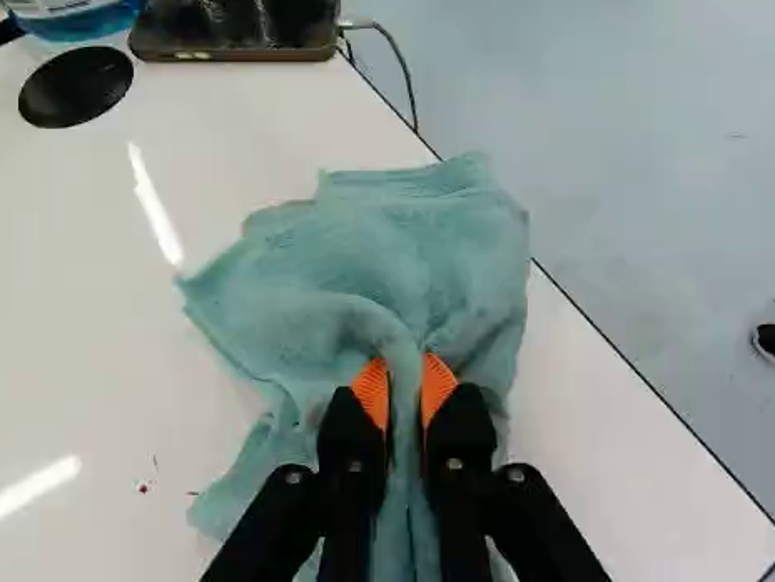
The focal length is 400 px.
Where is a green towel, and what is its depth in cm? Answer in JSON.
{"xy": [428, 250], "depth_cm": 17.5}
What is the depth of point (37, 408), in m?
0.211
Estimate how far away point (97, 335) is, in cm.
22.8
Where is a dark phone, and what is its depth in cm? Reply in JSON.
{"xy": [236, 24], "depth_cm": 31.7}
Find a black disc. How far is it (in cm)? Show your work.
Pixel: (75, 86)
Endpoints: (23, 116), (128, 58)
Size in pixels = √((128 - 23)² + (116 - 58)²) = 120 px
Actual size ≈ 9.0 cm
Distance = focal length · actual size / size in pixels = 400 · 9.0 / 120 = 30.0 cm
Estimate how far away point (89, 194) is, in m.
0.267
